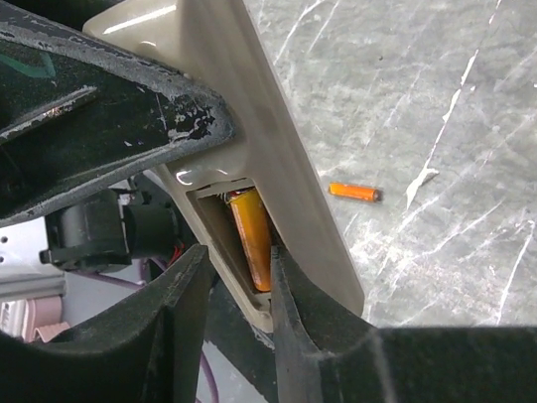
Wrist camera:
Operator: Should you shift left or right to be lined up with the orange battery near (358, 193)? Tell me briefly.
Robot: Right for the orange battery near (358, 193).
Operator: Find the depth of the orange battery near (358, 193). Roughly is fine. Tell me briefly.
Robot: Maybe 13 in.
